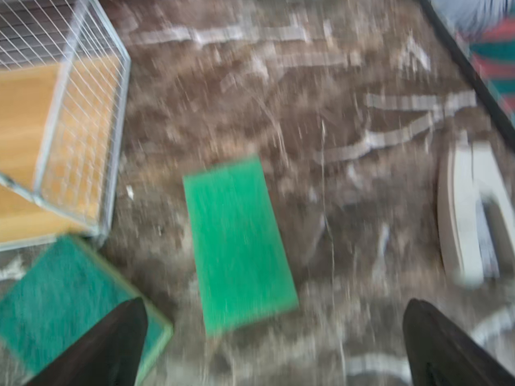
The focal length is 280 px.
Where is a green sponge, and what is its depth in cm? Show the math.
Location: (247, 286)
Opposite edges: (194, 256), (279, 233)
Size in the image = sqrt((279 - 194)**2 + (256 - 233)**2) = 88 px
Real size ~ 6.9 cm
Depth = focal length * real size / size in the image = 280 * 6.9 / 88 = 22.0 cm
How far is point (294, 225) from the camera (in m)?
0.244
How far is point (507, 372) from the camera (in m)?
0.064
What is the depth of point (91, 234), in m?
0.240
